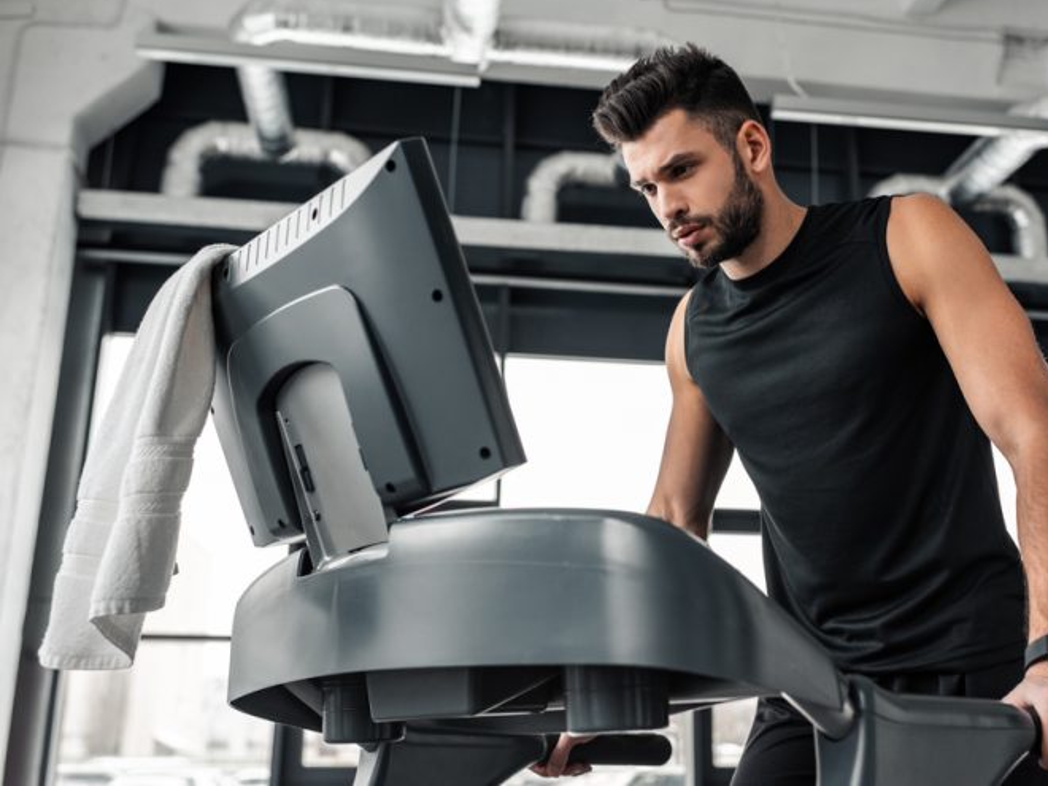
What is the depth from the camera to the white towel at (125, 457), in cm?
96.9
